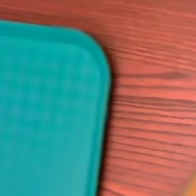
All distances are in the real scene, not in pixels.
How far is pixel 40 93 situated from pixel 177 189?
172 mm

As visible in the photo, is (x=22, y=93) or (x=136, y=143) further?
(x=22, y=93)

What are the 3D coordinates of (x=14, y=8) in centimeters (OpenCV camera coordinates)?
(-8.6, -9.6, 39.4)

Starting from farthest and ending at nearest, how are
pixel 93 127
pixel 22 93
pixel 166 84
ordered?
1. pixel 22 93
2. pixel 93 127
3. pixel 166 84

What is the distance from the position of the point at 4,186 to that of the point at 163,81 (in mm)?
205

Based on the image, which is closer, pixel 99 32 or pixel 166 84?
pixel 166 84

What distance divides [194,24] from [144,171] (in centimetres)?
14.6

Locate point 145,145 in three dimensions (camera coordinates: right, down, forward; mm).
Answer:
(45, 45, 322)

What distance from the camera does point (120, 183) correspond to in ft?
1.09

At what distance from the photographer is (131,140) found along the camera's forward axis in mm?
328

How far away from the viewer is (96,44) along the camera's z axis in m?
0.33

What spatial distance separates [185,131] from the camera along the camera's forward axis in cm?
30.5

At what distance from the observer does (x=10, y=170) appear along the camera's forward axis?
15.26 inches

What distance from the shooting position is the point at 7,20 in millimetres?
397

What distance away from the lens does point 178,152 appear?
30.7cm

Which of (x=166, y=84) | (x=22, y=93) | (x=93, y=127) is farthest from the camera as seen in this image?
(x=22, y=93)

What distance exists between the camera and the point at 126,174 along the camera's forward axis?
0.33m

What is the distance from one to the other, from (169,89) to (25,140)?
0.16 metres

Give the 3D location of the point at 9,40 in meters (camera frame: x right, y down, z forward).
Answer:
(-0.090, -0.061, 0.392)

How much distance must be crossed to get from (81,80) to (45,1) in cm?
9.5

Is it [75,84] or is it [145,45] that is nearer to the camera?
[145,45]

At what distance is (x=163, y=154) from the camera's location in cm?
31.4

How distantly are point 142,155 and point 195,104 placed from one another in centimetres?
7.1
